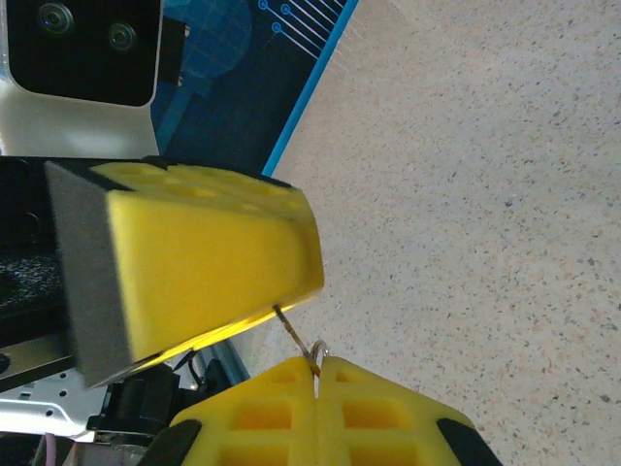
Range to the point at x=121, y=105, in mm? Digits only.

129

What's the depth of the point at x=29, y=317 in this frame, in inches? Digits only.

4.4

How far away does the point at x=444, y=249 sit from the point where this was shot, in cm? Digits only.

30.8

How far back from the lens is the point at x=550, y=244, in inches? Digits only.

9.5

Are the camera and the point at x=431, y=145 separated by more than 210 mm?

yes

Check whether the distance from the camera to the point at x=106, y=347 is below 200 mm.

yes

